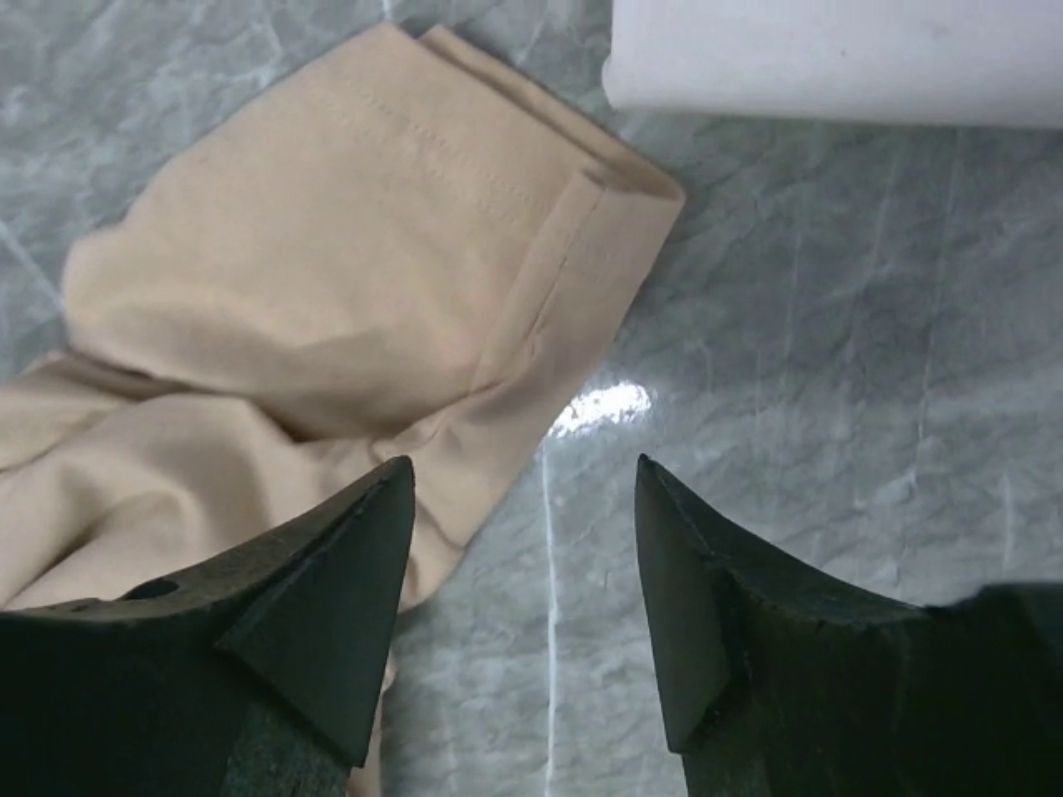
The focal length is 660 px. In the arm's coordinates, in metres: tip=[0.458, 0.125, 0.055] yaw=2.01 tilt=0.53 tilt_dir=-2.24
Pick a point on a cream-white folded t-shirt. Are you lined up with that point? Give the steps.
Cream-white folded t-shirt: at (831, 58)
Going straight down, the gripper lands at: (563, 408)
Error right in the picture ≈ 0.055 m
Error up in the picture ≈ 0.086 m
Picture right, in the arm's axes = (cos(yaw), sin(yaw)) = (cos(2.01), sin(2.01)) = (-0.425, 0.905)
Picture up, in the arm's axes = (-sin(yaw), cos(yaw)) = (-0.905, -0.425)
Move = error right × picture right + error up × picture up = 0.055 × (-0.425, 0.905) + 0.086 × (-0.905, -0.425) = (-0.101, 0.013) m
New position = tip + move = (0.458, 0.125) + (-0.101, 0.013) = (0.357, 0.138) m
Distance to move = √((-0.101)² + 0.013²) = 0.102 m
Lined up (within 0.02 m)? 0.102 ≥ 0.02, so no
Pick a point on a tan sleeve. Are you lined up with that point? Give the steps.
Tan sleeve: at (382, 249)
Going straight down, the gripper lands at: (563, 408)
Error right in the picture ≈ -0.051 m
Error up in the picture ≈ 0.043 m
Picture right, in the arm's axes = (cos(yaw), sin(yaw)) = (cos(2.01), sin(2.01)) = (-0.425, 0.905)
Picture up, in the arm's axes = (-sin(yaw), cos(yaw)) = (-0.905, -0.425)
Move = error right × picture right + error up × picture up = -0.051 × (-0.425, 0.905) + 0.043 × (-0.905, -0.425) = (-0.017, -0.064) m
New position = tip + move = (0.458, 0.125) + (-0.017, -0.064) = (0.441, 0.061) m
Distance to move = √((-0.017)² + (-0.064)²) = 0.066 m
Lined up (within 0.02 m)? 0.066 ≥ 0.02, so no
